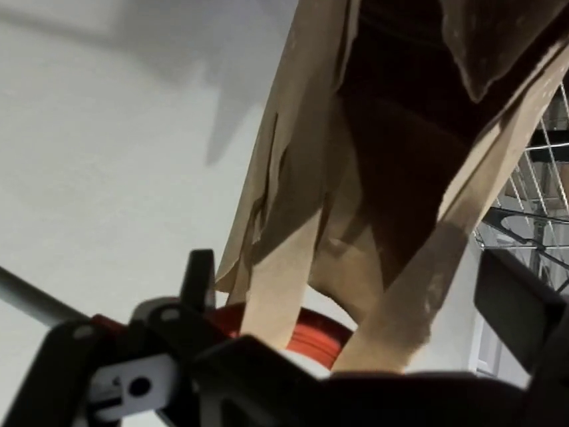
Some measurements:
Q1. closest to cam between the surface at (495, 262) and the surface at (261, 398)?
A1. The surface at (261, 398), it seems.

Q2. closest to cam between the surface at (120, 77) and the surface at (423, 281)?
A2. The surface at (423, 281), it seems.

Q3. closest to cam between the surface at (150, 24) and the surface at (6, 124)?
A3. The surface at (6, 124), it seems.

